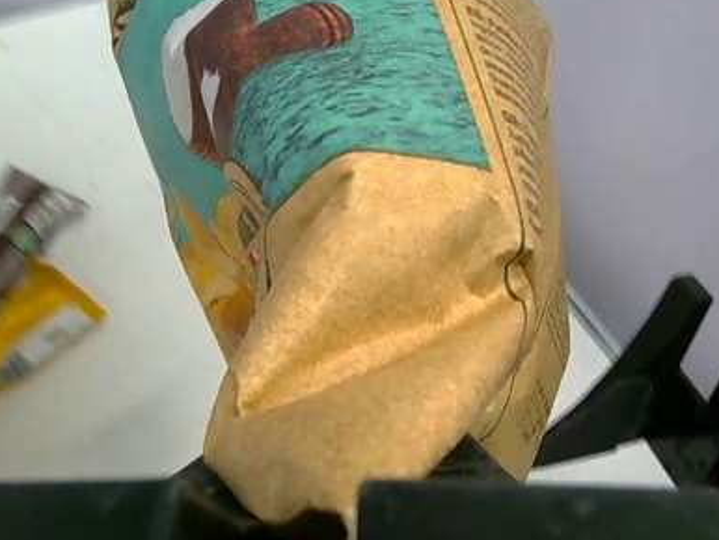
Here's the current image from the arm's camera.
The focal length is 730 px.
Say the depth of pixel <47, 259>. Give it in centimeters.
57.1 centimeters
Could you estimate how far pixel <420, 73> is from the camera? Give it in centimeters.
10.8 centimeters
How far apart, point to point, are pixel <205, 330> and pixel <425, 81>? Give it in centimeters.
50.4 centimeters
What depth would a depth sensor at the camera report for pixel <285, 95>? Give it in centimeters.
11.1 centimeters
